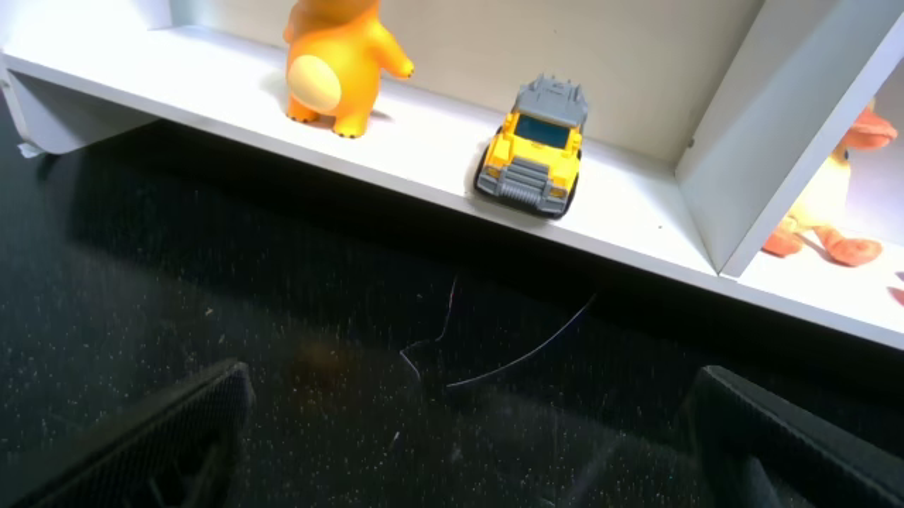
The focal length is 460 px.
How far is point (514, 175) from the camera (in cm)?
26.6
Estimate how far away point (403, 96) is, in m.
0.437
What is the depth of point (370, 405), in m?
0.267
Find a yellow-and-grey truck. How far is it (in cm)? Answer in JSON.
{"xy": [534, 134], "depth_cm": 27.7}
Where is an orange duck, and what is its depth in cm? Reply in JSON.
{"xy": [335, 64], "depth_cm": 30.2}
